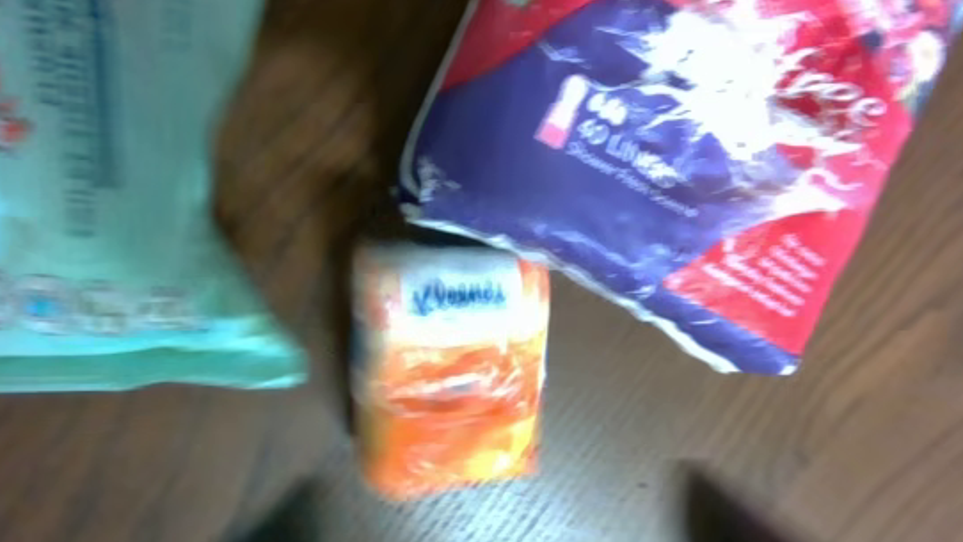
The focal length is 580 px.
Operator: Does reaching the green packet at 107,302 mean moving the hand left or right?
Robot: left
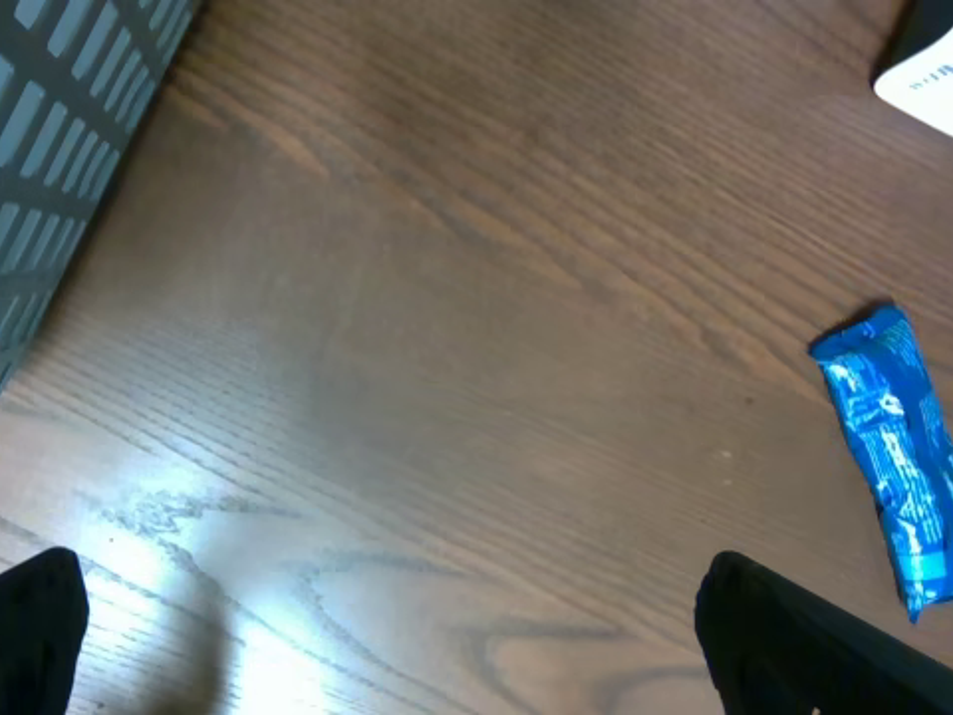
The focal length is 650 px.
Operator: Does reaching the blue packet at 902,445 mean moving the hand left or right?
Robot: right
